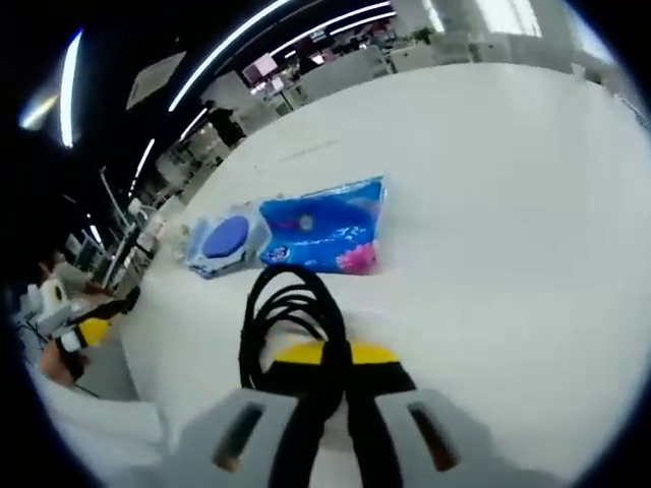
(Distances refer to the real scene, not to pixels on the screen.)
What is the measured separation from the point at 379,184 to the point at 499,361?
15.3 cm

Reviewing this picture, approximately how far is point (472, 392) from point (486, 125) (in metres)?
0.310

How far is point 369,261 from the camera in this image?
158 millimetres

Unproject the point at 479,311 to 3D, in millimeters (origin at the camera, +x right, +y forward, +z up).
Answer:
(89, 105, -40)

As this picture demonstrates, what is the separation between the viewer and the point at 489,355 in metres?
0.087

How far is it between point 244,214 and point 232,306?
0.154 meters

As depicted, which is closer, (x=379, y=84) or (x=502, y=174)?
(x=502, y=174)

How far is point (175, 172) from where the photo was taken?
13.063ft

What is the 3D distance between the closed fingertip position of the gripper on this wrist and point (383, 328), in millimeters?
21

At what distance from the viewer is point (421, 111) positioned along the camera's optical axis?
11.73 inches

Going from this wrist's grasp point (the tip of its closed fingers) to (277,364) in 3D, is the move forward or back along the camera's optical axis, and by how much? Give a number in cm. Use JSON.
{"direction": "back", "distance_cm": 5.2}

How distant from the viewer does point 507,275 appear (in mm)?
107

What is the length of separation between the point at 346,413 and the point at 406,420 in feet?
0.252

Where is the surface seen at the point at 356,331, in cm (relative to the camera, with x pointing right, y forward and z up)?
(1.5, 13.7, -5.8)

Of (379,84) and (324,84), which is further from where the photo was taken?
(324,84)

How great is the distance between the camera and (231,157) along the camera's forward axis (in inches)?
33.97

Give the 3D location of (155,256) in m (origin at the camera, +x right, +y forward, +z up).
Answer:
(-0.683, 0.596, -0.035)

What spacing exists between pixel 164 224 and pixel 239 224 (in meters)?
0.228

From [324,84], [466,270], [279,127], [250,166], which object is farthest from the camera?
[324,84]

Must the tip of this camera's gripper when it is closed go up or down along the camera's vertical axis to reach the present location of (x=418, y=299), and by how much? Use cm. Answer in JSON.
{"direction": "up", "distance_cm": 2.1}

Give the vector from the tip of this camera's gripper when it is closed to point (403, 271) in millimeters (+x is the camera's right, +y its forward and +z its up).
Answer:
(38, 21, 38)

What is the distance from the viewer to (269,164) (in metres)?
0.452

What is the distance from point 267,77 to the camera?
8.417 feet

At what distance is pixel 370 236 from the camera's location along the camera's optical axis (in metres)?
0.170

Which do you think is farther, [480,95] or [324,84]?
[324,84]

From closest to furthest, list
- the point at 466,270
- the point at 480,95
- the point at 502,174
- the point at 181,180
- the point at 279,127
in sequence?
1. the point at 466,270
2. the point at 502,174
3. the point at 480,95
4. the point at 279,127
5. the point at 181,180
